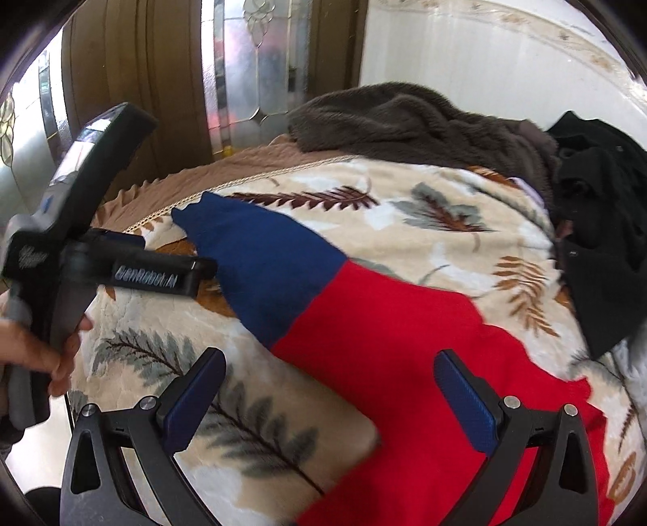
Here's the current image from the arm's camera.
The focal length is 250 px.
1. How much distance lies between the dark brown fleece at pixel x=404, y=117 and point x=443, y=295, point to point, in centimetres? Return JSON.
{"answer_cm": 37.2}
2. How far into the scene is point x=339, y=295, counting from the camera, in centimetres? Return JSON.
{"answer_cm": 21.2}
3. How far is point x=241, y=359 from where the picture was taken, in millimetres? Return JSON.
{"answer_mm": 180}
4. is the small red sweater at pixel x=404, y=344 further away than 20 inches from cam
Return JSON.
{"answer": false}
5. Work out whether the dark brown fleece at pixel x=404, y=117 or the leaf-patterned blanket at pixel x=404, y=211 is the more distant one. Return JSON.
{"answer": "dark brown fleece"}
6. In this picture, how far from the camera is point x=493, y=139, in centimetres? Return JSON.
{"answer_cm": 38.6}
